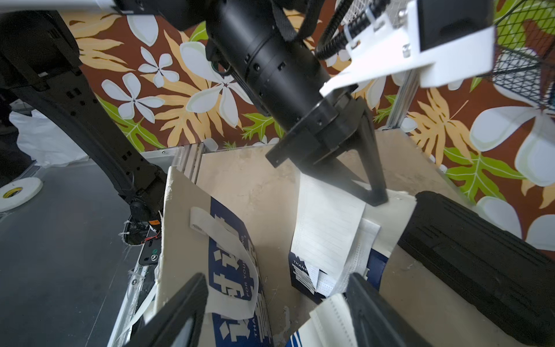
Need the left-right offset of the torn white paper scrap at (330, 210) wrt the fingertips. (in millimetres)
58 millimetres right

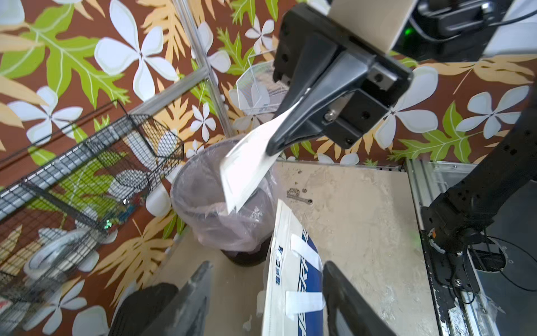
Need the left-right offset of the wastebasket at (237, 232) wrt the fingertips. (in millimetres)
58 millimetres left

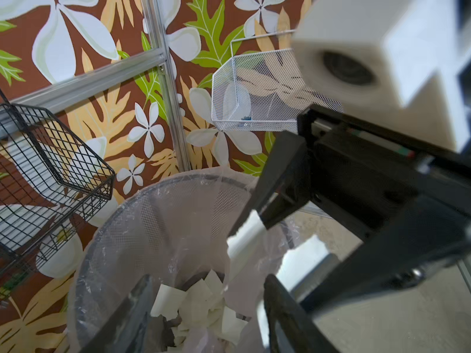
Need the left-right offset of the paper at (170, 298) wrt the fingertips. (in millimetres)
68 millimetres left

